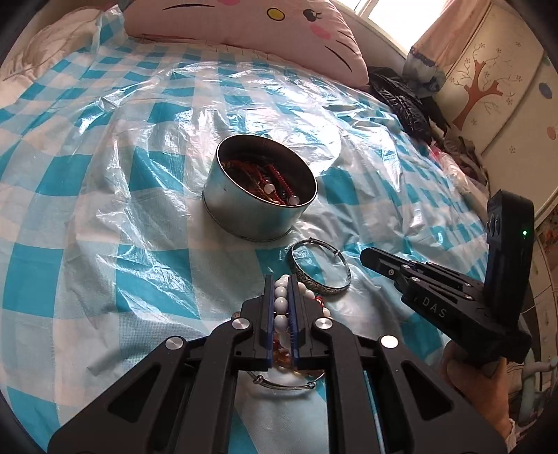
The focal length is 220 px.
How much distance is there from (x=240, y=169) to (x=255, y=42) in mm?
731

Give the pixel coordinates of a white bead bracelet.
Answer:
(280, 302)

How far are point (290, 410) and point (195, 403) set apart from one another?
8.8 cm

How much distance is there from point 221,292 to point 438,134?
143.3 cm

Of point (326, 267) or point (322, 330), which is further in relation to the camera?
point (326, 267)

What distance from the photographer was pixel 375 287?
18.8 cm

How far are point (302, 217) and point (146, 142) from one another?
0.615ft

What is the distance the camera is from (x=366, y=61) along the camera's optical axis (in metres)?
0.90

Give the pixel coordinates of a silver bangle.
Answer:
[321, 267]

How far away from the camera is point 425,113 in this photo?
82.5cm

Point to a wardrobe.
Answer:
(495, 80)

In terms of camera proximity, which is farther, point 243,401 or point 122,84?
point 122,84

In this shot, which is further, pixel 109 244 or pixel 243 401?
pixel 109 244

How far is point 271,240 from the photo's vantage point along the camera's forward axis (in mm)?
193

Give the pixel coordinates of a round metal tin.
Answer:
[259, 195]

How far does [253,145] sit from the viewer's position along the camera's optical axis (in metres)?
0.21

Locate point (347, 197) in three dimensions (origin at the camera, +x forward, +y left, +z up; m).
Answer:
(0.275, -0.094, 0.040)

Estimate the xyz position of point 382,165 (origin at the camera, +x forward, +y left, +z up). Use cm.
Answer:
(37.7, -20.7, 12.2)

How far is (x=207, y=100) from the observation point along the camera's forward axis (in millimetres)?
287

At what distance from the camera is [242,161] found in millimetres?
211

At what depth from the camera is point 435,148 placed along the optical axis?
0.86 metres
